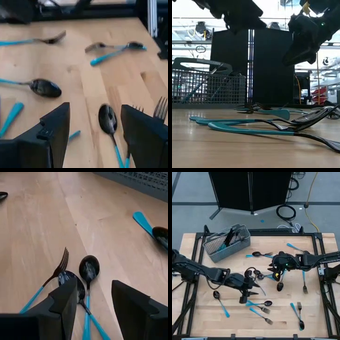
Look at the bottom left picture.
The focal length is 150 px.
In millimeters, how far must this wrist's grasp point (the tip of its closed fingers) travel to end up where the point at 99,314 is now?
133

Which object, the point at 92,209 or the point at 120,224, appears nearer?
the point at 120,224

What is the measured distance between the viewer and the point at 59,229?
0.313 meters

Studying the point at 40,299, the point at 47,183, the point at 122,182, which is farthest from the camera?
the point at 47,183

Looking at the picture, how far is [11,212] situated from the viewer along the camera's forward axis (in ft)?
1.173

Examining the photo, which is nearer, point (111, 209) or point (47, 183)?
point (111, 209)

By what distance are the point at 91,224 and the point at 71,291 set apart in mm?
246

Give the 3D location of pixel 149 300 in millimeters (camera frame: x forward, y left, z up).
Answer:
(70, -30, -21)

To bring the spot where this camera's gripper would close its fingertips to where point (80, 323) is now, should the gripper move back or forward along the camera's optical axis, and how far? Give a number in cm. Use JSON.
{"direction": "forward", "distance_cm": 11.0}

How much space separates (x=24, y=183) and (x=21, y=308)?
0.337 m

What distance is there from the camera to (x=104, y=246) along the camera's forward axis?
0.280 metres

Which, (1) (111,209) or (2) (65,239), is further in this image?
(1) (111,209)

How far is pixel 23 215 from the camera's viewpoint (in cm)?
34.7

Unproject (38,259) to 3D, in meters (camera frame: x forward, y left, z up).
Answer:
(0.283, 0.085, -0.006)

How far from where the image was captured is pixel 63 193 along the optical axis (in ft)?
1.208

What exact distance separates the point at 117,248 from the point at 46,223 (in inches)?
6.39

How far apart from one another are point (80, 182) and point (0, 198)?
0.697ft

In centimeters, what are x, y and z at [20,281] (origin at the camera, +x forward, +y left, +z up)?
(26.4, 11.2, -4.5)

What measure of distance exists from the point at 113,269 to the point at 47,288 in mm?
114

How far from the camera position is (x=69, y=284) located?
0.300 ft

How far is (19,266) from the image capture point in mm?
280

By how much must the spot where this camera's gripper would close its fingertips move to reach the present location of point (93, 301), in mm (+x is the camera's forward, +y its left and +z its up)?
(124, -5, -51)

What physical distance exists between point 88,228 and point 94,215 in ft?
0.119

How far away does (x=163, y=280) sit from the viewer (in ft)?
0.778

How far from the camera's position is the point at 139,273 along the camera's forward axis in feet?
0.810

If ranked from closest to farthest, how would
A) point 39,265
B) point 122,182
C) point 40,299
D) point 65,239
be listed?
point 40,299 → point 39,265 → point 65,239 → point 122,182

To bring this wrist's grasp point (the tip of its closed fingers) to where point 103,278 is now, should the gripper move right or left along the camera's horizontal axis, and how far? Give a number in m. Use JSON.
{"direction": "right", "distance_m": 0.023}
